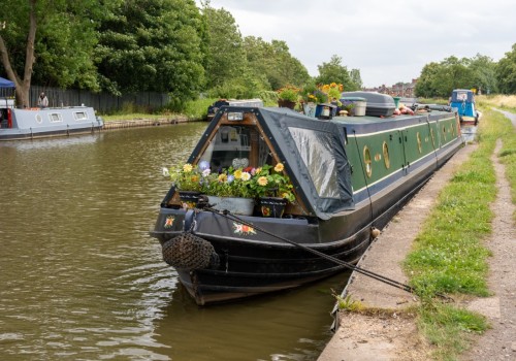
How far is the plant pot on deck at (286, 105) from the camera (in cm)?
1057.8
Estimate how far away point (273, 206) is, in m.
7.836
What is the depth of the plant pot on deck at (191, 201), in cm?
803.1
